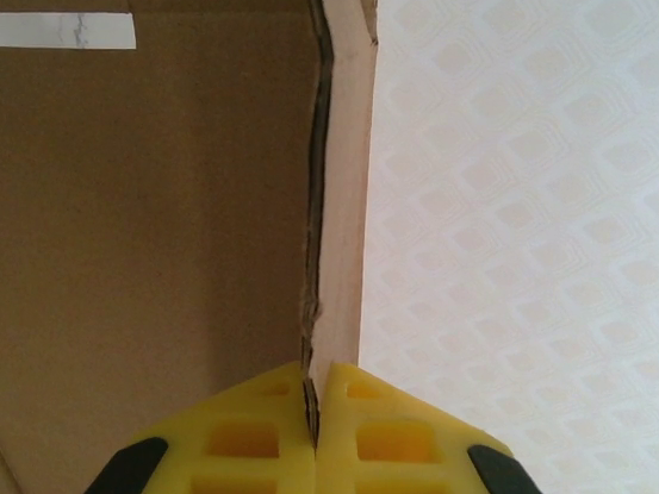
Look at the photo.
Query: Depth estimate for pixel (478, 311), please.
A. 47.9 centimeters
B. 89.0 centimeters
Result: A
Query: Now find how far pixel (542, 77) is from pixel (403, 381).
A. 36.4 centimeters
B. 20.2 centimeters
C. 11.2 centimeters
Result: A
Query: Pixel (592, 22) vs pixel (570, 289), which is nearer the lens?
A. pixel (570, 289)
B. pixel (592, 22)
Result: B
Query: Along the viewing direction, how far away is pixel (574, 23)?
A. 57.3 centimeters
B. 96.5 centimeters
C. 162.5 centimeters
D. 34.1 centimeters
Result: D
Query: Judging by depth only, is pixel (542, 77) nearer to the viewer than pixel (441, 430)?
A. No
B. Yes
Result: A
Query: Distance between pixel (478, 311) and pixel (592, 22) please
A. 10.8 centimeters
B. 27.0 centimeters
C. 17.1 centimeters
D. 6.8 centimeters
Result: B
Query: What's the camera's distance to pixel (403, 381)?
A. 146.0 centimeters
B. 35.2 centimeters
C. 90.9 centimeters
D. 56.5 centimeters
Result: D
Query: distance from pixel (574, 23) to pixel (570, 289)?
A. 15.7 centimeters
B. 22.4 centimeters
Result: B
